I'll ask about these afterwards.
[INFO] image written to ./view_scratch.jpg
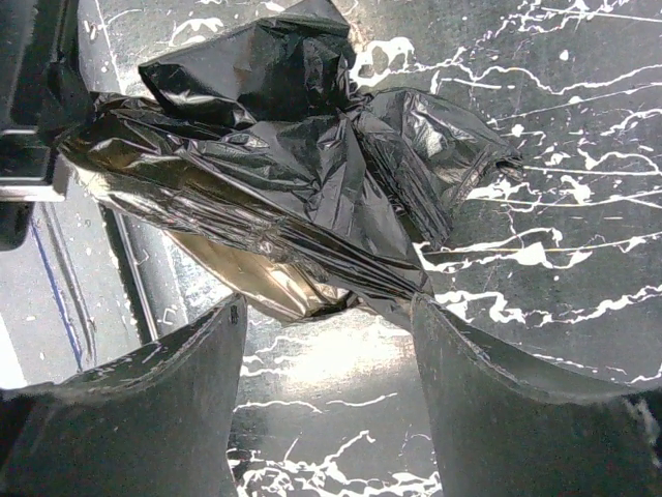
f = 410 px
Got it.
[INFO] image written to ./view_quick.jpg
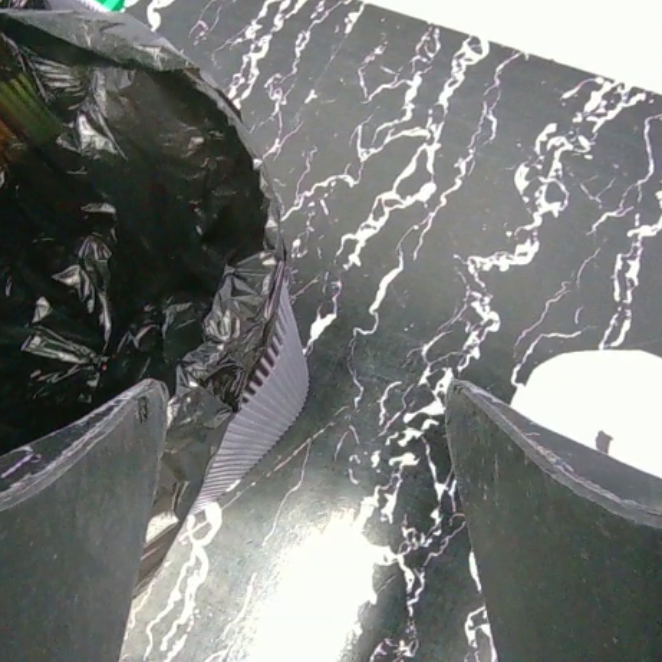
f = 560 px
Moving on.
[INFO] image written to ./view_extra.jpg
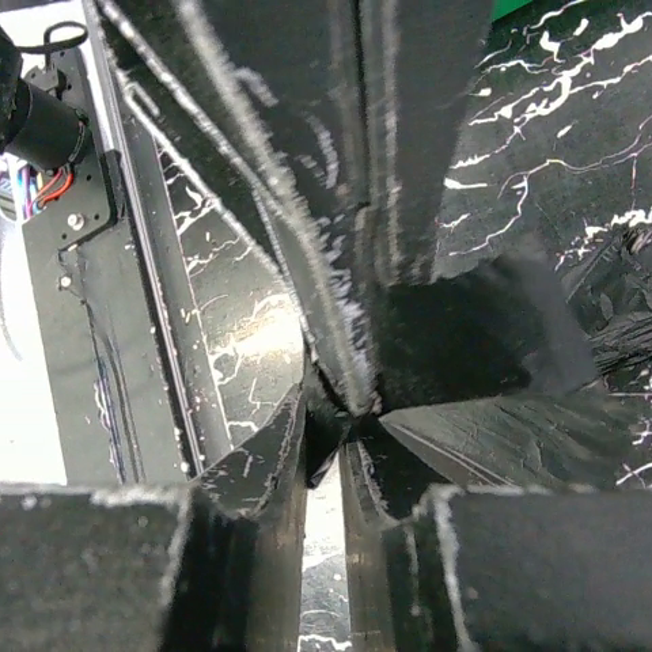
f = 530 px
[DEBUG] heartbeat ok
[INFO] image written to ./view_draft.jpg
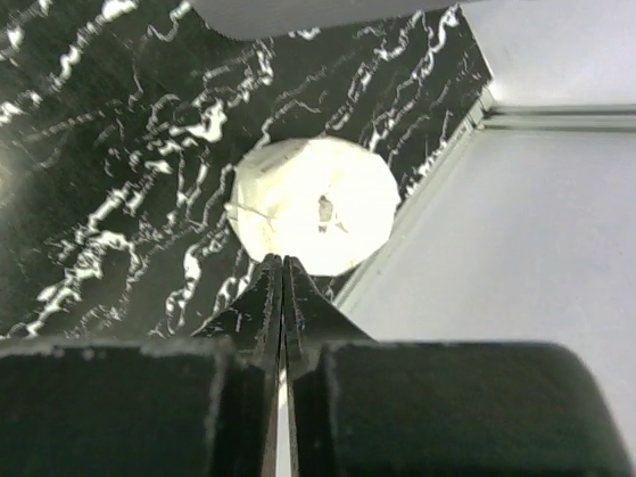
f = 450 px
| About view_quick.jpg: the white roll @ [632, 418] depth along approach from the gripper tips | 10.1 cm. |
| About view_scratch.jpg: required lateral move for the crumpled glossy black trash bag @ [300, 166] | Left. |
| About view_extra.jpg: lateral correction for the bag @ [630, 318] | Right: 17.6 cm. |
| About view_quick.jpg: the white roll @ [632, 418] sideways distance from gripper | Right: 20.6 cm. |
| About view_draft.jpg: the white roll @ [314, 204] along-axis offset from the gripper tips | 17.1 cm. |
